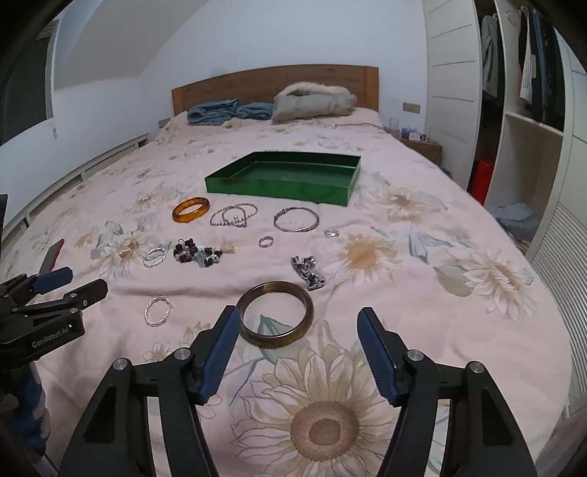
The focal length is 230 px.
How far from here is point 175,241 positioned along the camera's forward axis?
313 mm

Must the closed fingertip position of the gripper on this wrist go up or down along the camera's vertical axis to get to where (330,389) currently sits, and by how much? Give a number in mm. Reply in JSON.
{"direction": "down", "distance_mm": 70}

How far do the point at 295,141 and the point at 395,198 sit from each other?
0.59 meters

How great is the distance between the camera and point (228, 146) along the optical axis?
840mm

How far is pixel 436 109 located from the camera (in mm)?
1356

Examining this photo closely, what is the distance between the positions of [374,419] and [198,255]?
0.888ft

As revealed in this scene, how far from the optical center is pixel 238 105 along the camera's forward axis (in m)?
1.39

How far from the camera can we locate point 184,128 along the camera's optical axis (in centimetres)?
139.1

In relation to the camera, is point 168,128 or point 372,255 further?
point 168,128

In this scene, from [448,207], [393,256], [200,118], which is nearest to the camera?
[393,256]

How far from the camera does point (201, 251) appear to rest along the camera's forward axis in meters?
0.28

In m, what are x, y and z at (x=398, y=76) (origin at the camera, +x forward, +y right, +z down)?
(1.358, 0.845, -1.468)

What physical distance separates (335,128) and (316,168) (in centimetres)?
76.5

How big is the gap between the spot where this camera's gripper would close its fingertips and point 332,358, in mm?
72

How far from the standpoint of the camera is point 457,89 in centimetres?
97.5

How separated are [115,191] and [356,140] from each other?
943mm

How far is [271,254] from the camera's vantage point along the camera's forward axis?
28.0cm

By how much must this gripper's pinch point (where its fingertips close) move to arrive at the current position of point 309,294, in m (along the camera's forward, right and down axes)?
(0.098, 0.010, 0.008)

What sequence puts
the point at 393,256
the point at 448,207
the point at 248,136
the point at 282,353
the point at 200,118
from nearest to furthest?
the point at 282,353 → the point at 393,256 → the point at 448,207 → the point at 248,136 → the point at 200,118

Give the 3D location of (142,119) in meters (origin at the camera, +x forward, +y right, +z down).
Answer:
(1.669, -1.660, -1.387)

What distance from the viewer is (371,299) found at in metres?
0.21

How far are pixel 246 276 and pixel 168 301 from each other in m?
0.10

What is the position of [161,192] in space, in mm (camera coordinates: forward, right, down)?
(477, -340, -143)

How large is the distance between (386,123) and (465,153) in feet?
2.55

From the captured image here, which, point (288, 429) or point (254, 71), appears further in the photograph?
point (254, 71)

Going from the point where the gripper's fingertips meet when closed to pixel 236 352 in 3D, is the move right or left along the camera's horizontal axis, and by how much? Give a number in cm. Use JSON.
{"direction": "left", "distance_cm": 5.6}
